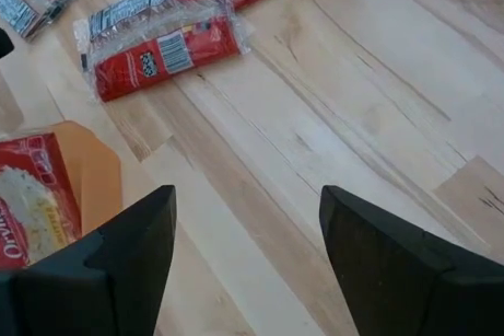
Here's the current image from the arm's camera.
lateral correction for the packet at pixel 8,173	left
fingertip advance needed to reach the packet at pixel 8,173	16 centimeters
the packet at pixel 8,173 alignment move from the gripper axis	18 centimeters left, 6 centimeters down
